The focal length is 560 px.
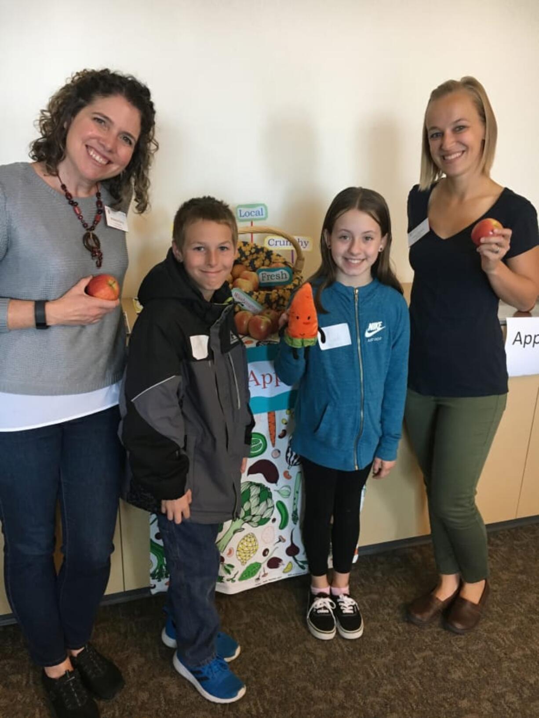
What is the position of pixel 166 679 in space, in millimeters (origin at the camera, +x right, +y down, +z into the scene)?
(-279, 868, 1519)

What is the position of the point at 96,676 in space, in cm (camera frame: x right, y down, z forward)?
(-44, 81, 142)

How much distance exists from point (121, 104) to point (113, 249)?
0.29m

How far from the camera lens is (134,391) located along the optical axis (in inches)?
45.9

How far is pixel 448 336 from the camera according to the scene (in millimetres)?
1489

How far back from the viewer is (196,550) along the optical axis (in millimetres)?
1367

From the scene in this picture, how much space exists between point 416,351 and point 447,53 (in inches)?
51.8

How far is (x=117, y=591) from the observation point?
1736 millimetres

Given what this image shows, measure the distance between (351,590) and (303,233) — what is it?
131cm

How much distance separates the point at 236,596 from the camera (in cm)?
184

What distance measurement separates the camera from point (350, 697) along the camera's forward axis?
1.48 meters

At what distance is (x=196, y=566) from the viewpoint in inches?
54.1

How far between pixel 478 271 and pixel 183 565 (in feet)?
3.40

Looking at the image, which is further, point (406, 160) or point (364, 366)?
point (406, 160)

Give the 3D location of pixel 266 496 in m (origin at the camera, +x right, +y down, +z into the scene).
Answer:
(-0.01, 0.42, 1.70)

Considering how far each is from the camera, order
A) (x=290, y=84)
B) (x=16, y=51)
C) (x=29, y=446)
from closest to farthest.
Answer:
(x=29, y=446) → (x=16, y=51) → (x=290, y=84)

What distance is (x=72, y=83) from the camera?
115cm

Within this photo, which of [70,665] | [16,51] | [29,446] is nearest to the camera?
[29,446]

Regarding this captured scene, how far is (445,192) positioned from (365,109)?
779mm

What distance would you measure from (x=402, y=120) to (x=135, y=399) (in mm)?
1628

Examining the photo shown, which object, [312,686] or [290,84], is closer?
[312,686]

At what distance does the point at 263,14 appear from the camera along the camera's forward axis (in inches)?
74.5

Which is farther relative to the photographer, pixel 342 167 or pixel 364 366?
pixel 342 167
